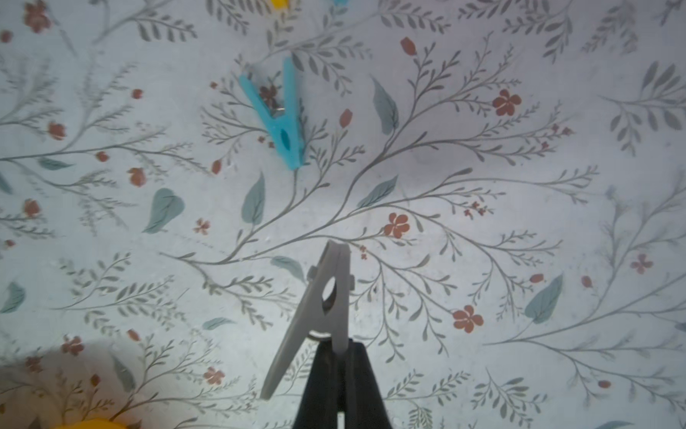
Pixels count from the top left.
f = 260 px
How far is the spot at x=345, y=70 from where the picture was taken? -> 14.9 centimetres
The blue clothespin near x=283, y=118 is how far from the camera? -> 14.5 centimetres
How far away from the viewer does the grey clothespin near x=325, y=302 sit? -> 9.2 centimetres
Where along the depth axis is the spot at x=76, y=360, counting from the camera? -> 18.7 centimetres
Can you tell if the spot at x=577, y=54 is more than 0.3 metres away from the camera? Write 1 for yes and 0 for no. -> 0
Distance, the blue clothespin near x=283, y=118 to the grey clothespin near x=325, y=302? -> 10.0 centimetres
